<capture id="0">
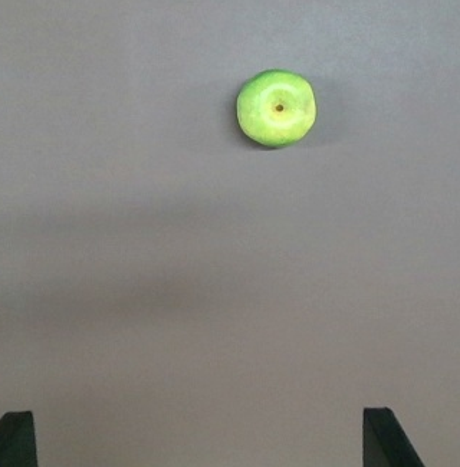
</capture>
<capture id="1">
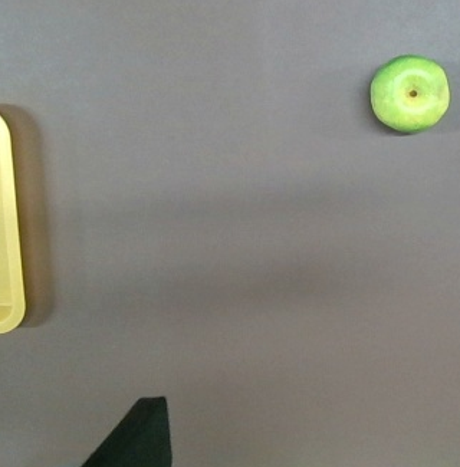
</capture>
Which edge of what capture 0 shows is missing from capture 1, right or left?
Right.
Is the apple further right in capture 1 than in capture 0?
Yes.
